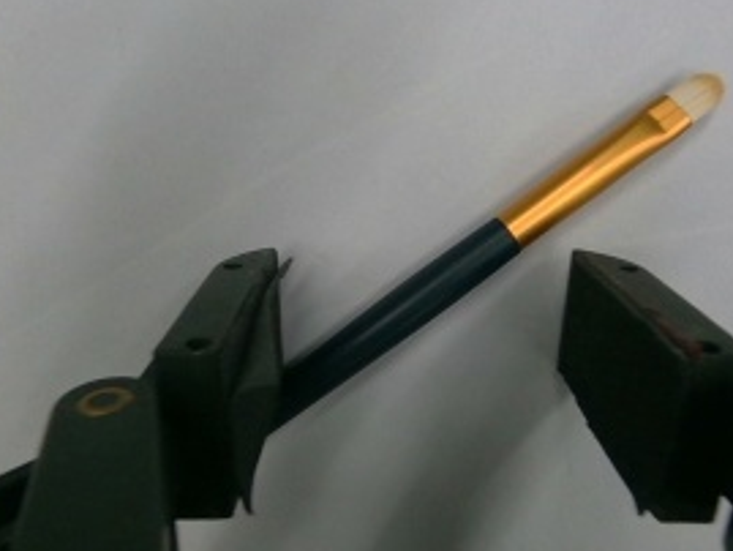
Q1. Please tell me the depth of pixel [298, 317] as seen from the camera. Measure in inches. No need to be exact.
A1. Approximately 4 inches.

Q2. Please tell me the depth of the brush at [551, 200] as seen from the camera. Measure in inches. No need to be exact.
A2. Approximately 4 inches.

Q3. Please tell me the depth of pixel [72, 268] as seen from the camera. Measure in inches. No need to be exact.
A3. Approximately 4 inches.

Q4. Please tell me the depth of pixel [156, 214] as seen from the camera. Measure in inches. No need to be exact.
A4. Approximately 4 inches.

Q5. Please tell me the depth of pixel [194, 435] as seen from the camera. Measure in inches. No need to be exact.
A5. Approximately 3 inches.

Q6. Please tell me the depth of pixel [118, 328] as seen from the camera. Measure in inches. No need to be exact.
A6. Approximately 4 inches.

